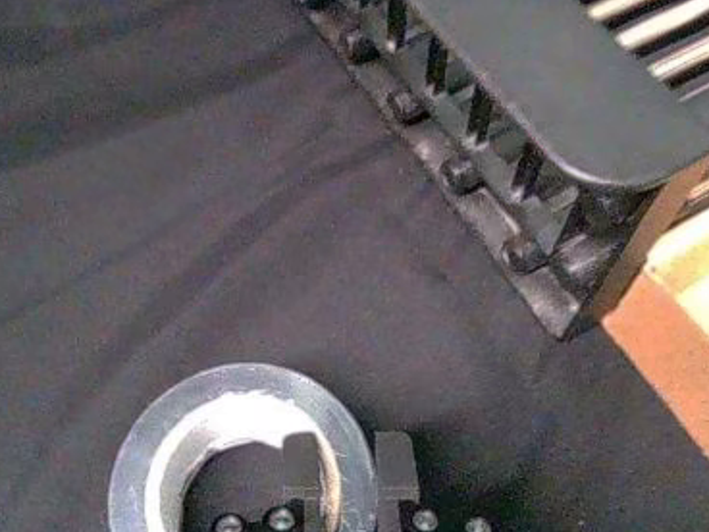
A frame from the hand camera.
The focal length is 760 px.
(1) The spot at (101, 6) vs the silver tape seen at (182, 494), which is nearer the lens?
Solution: The silver tape seen at (182, 494) is closest.
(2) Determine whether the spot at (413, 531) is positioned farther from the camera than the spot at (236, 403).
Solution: No
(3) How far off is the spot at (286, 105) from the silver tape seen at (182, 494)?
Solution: Close to 13.5 centimeters.
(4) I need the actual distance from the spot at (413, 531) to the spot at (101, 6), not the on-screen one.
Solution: ~23.2 centimeters
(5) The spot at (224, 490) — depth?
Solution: 19.7 centimeters or so.
